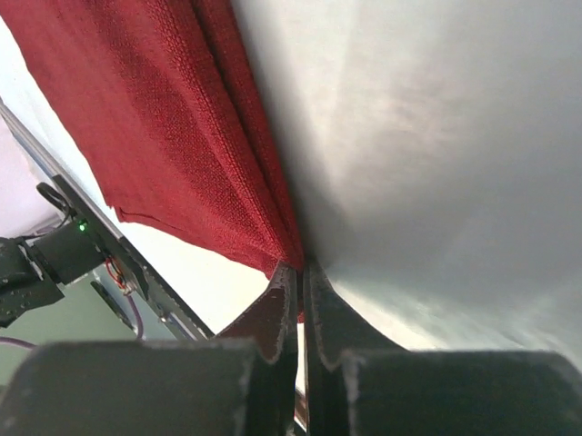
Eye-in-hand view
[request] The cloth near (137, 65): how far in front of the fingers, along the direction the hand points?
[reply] 5.1 centimeters
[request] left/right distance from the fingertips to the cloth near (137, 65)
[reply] left: 5.9 centimeters
